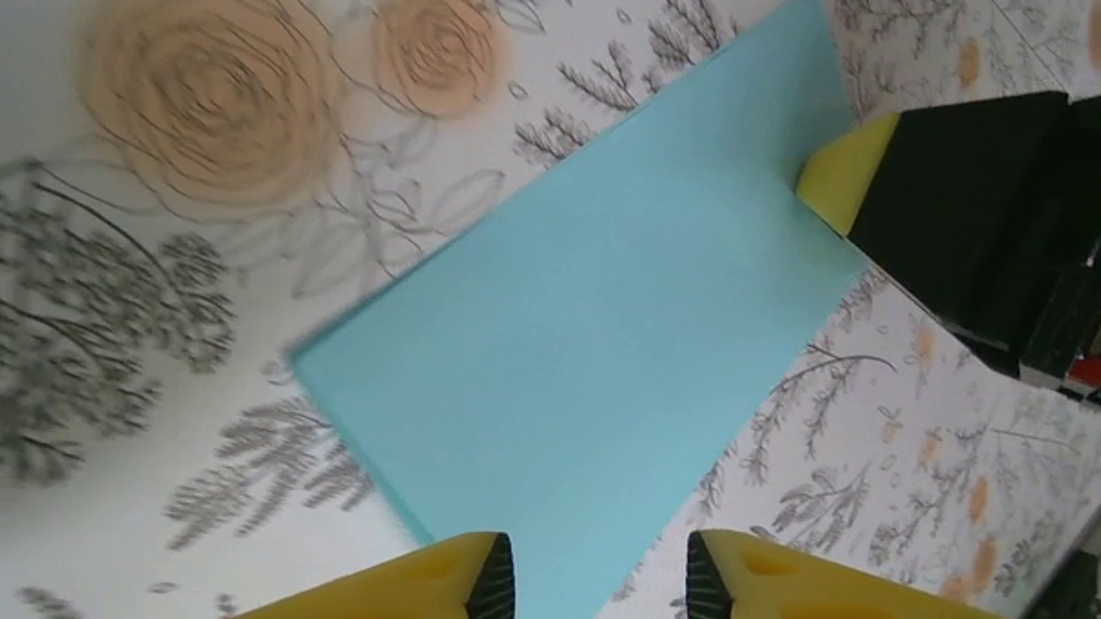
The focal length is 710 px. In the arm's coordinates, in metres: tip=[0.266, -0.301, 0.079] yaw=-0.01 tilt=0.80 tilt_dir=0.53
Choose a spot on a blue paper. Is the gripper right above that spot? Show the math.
Blue paper: pixel (550, 382)
Spot straight below the gripper: (391, 460)
Gap right in the picture ≈ 0.039 m
Gap up in the picture ≈ 0.011 m
Picture right, in the arm's axes = (cos(yaw), sin(yaw)) = (cos(-0.01), sin(-0.01)) = (1.000, -0.010)
Picture up, in the arm's axes = (-sin(yaw), cos(yaw)) = (0.010, 1.000)
Move = gap right × picture right + gap up × picture up = 0.039 × (1.000, -0.010) + 0.011 × (0.010, 1.000) = (0.039, 0.011) m
Goal = tip + move = (0.266, -0.301) + (0.039, 0.011) = (0.305, -0.290) m
Distance to move = √(0.039² + 0.011²) = 0.041 m
Lined up (within 0.02 m)? 0.041 ≥ 0.02, so no
